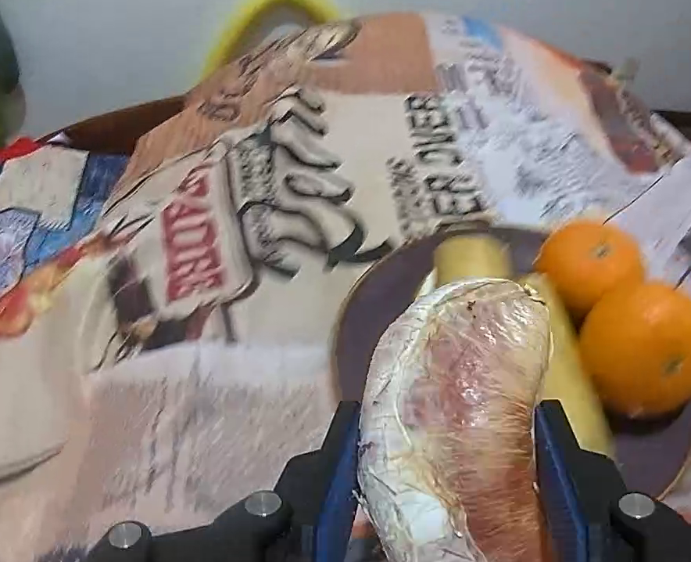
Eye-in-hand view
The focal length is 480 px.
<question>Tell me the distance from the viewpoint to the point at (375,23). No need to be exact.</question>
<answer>Approximately 567 mm</answer>
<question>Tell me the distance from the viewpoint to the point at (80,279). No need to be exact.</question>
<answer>Approximately 294 mm</answer>
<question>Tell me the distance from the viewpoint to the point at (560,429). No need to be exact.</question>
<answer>Approximately 92 mm</answer>
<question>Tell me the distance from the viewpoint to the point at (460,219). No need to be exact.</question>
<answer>Approximately 343 mm</answer>
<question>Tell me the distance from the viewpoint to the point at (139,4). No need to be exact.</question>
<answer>Approximately 1147 mm</answer>
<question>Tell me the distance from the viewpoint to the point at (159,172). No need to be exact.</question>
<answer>Approximately 492 mm</answer>
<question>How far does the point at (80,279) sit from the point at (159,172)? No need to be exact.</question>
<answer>Approximately 230 mm</answer>
